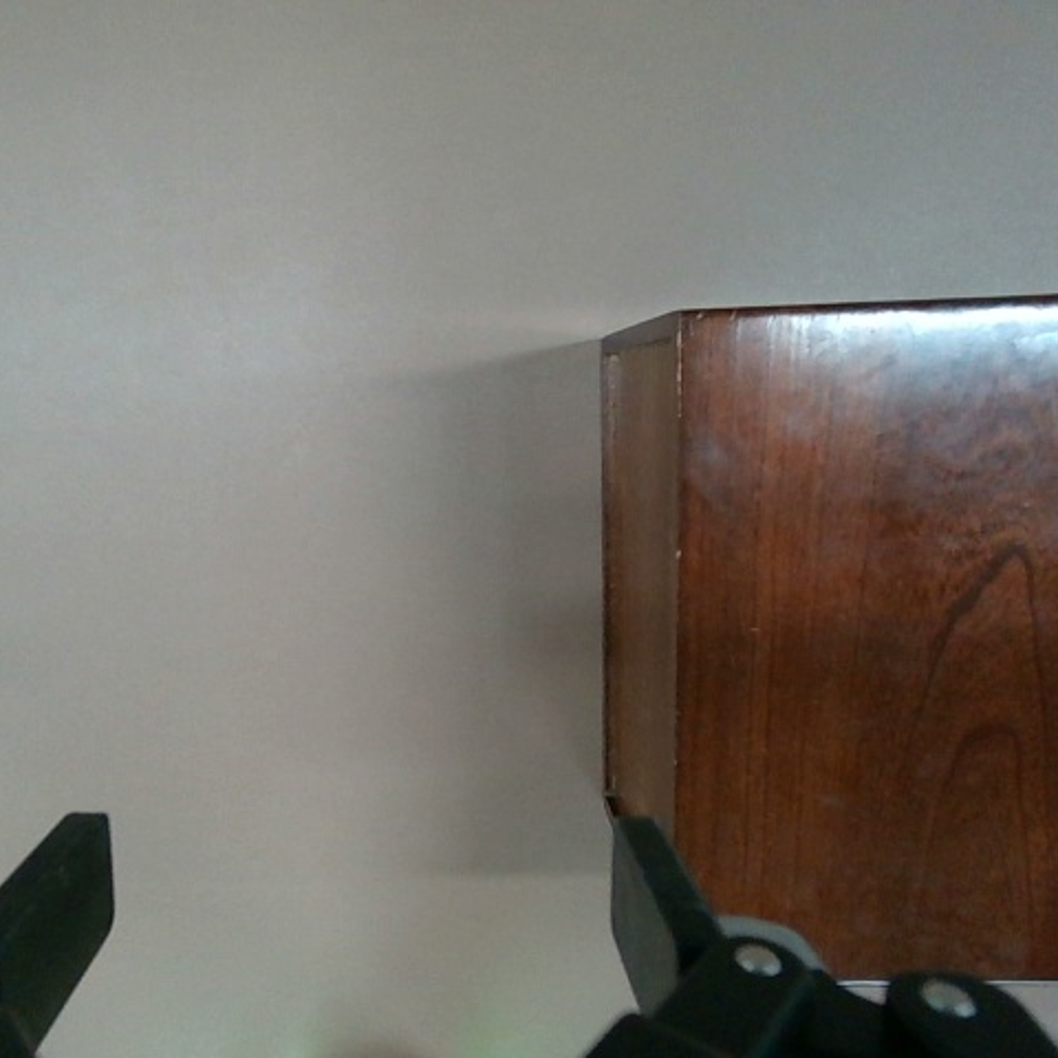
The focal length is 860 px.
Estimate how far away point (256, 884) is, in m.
0.68
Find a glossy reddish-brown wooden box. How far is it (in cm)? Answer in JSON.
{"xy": [895, 640], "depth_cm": 40.8}
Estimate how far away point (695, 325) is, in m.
0.39
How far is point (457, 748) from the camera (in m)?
0.65
